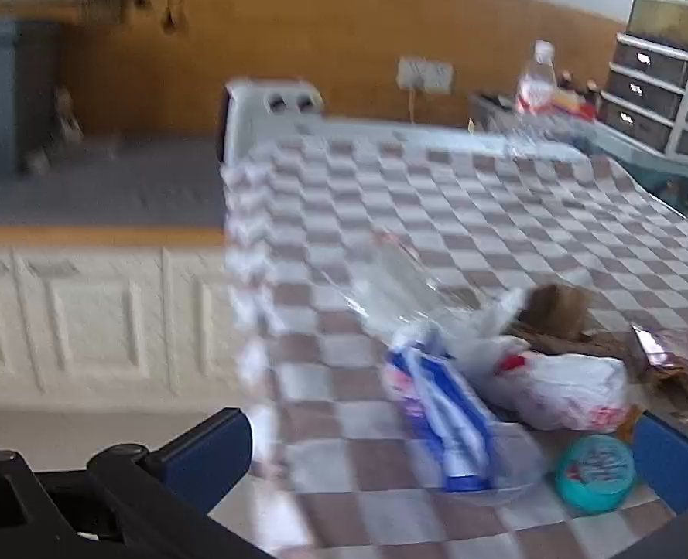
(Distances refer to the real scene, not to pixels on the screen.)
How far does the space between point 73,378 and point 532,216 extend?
3.675 feet

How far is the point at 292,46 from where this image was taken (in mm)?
1570

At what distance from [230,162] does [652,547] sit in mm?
1305

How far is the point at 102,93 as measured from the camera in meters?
1.518

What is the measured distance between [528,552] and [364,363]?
186 millimetres

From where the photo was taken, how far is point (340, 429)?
35.3 cm

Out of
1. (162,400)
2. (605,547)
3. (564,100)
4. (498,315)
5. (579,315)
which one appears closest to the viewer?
(605,547)

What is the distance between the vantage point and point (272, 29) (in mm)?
1538

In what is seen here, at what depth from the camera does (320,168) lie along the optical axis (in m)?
0.795

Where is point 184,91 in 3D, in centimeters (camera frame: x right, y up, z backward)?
(-47.4, 53.4, -156.8)

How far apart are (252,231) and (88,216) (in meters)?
0.678

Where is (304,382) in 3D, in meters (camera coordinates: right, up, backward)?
(-0.028, -0.070, -0.391)

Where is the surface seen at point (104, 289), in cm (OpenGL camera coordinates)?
(-53.0, -2.1, -119.5)

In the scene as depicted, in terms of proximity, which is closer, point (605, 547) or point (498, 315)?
point (605, 547)

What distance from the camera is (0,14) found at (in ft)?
4.253

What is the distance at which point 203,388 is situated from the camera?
4.501 feet

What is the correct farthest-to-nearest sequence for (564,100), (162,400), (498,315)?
(564,100) > (162,400) > (498,315)

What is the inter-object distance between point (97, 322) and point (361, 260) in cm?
88.9

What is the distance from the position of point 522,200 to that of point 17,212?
101.5 centimetres

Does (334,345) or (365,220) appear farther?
(365,220)

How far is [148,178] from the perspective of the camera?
131.7cm

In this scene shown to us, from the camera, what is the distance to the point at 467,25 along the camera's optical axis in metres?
1.625
